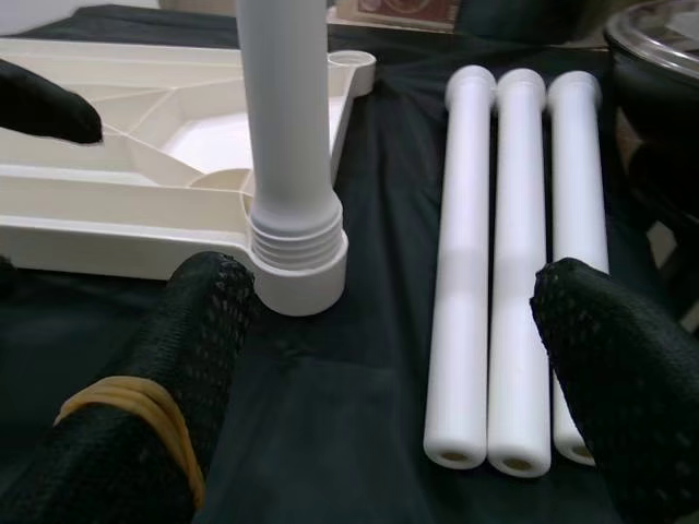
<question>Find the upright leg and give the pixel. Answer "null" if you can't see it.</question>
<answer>(287, 119)</answer>
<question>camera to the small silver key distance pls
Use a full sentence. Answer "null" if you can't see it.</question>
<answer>null</answer>
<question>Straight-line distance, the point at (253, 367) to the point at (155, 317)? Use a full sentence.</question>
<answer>The point at (253, 367) and the point at (155, 317) sit about 17.1 cm from each other.</answer>
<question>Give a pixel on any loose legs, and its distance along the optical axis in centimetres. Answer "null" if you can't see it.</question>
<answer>(513, 273), 25.4 cm</answer>
